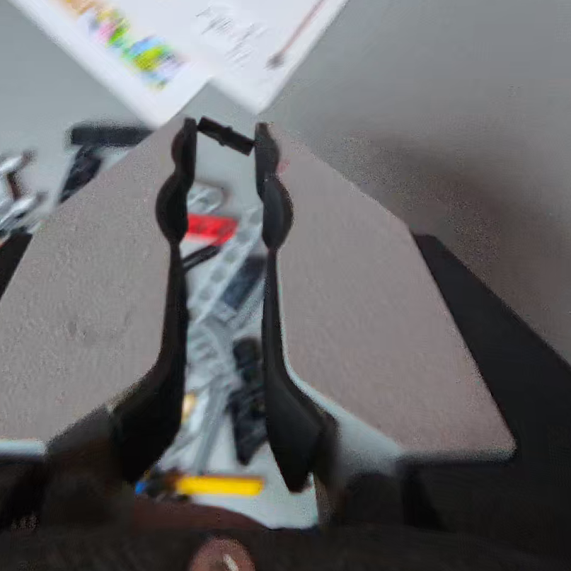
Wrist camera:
Question: Distance between the surface at <159, 393> and the surface at <24, 251> please
Answer: distance from the surface at <159, 393> to the surface at <24, 251> is roughly 3.5 centimeters

Question: Give me the depth of the surface at <455, 466>.
Answer: The surface at <455, 466> sits 7.0 centimeters from the camera.

Question: Between the surface at <459, 246> and the surface at <470, 461>, what's the distance?
Answer: distance from the surface at <459, 246> to the surface at <470, 461> is roughly 14.2 centimeters

Question: Which one is more distant from the lens: the surface at <459, 246> or the surface at <470, 461>?
Answer: Between the surface at <459, 246> and the surface at <470, 461>, the object deeper in the scene is the surface at <459, 246>.

Question: depth from camera for the surface at <521, 442>
Answer: The camera is separated from the surface at <521, 442> by 7.2 centimeters.

